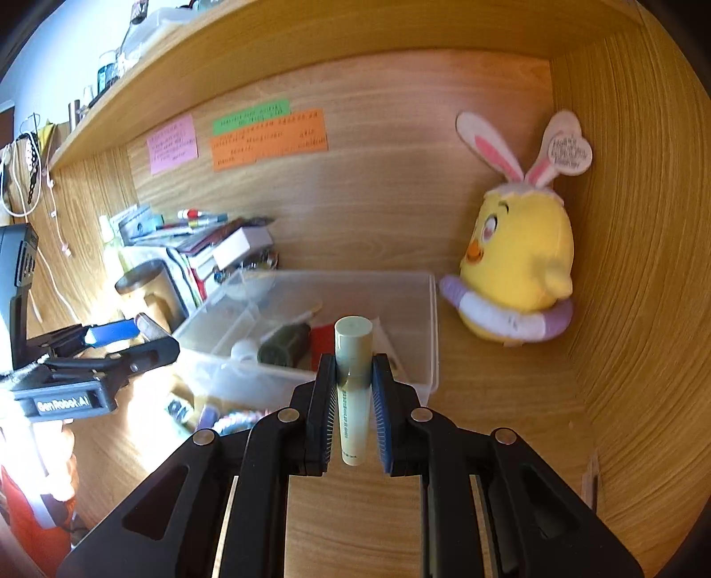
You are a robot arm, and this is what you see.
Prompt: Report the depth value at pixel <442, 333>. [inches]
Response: 12.6 in

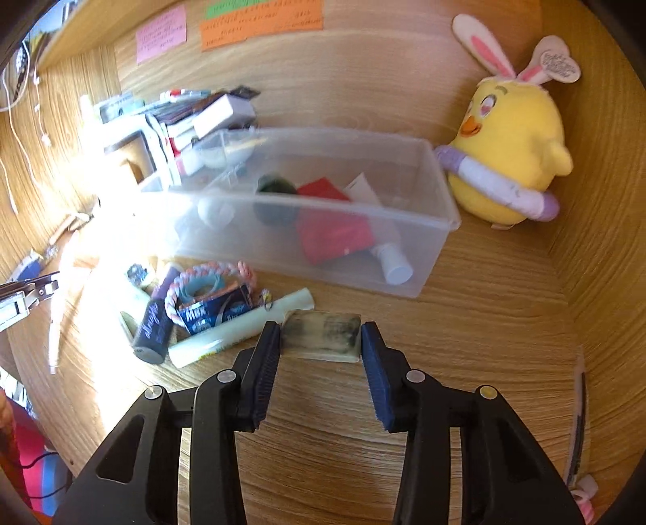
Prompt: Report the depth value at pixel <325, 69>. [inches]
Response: 10.6 in

